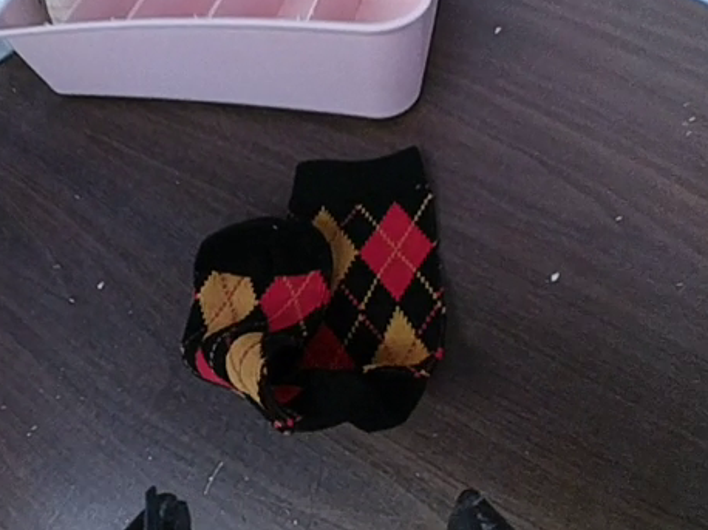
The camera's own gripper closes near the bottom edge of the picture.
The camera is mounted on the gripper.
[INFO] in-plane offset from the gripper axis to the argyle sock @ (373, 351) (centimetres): 2.9 right, then 5.9 down
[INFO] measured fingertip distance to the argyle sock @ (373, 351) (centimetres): 15.4
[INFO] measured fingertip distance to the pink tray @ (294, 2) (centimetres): 35.3
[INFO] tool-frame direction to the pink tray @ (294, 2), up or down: up
